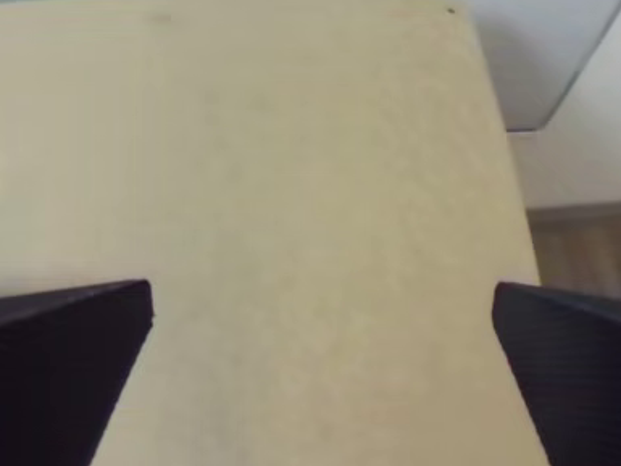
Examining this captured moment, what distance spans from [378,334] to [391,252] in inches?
2.55

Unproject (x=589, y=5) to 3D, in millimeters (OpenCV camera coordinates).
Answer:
(384, -301, 643)

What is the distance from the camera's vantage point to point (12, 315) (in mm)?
66

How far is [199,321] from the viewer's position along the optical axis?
385 mm

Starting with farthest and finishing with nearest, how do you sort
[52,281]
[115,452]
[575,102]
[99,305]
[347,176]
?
[575,102] > [347,176] > [52,281] > [115,452] > [99,305]

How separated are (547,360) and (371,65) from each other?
436 millimetres

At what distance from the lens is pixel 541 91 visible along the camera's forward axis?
824mm

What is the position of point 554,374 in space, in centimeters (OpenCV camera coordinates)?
(4.0, 2.5, 8.5)

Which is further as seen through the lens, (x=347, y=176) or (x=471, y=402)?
(x=347, y=176)

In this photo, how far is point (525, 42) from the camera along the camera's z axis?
711 mm

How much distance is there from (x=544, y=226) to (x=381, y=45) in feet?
3.509

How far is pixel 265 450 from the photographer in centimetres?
35.3

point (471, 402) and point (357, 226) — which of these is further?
point (357, 226)

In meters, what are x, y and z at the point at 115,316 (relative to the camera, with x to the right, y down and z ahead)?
(-0.034, 0.016, 0.093)

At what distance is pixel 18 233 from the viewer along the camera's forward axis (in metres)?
0.400

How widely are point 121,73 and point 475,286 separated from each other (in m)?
0.353

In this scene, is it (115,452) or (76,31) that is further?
(76,31)

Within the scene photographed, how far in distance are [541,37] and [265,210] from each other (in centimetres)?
52.2

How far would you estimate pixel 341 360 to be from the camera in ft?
1.249

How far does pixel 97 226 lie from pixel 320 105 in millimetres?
211

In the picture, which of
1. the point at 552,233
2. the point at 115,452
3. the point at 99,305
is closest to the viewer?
the point at 99,305

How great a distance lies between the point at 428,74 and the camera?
1.593ft

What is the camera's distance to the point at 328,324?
1.281ft
